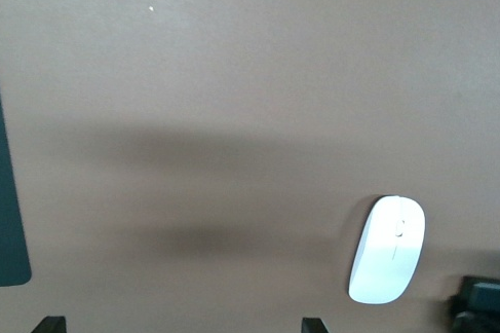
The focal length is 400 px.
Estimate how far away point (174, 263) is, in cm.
37.1
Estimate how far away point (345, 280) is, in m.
0.40
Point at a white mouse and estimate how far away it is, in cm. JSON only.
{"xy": [394, 228], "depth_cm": 36.2}
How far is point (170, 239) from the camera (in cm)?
36.5
